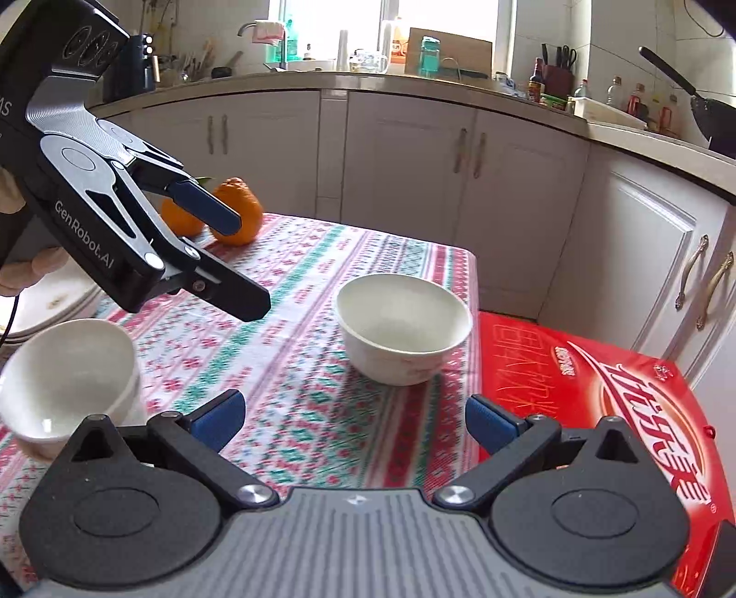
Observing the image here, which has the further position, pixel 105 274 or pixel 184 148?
pixel 184 148

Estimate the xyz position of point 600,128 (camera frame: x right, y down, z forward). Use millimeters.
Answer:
(655, -506, 644)

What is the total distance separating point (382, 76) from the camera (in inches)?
31.63

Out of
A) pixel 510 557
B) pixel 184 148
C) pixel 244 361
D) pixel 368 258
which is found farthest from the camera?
pixel 184 148

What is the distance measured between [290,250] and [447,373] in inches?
10.93

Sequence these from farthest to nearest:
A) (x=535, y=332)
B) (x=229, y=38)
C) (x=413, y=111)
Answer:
(x=229, y=38) → (x=413, y=111) → (x=535, y=332)

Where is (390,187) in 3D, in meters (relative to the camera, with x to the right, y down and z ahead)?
(0.105, -0.406, 1.033)

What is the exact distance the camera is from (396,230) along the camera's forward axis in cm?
111.2

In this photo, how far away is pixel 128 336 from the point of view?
18.9cm

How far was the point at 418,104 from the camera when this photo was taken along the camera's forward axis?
85.8cm

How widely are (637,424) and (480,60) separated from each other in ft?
4.689

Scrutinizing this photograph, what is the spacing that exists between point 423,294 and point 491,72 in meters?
1.338

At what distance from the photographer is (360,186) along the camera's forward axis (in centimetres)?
104.9

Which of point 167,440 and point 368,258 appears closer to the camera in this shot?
point 167,440

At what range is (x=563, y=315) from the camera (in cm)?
94.9

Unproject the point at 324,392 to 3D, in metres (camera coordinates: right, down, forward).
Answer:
(-0.025, 0.059, 0.260)

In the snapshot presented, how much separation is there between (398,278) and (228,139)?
3.396 feet

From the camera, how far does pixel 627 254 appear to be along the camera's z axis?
0.606 m

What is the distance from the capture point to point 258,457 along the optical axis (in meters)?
0.208

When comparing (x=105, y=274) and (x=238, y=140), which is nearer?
(x=105, y=274)

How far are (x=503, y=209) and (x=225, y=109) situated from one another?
0.988 meters

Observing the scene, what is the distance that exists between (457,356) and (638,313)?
55.2 cm

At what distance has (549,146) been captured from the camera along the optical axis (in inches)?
32.57
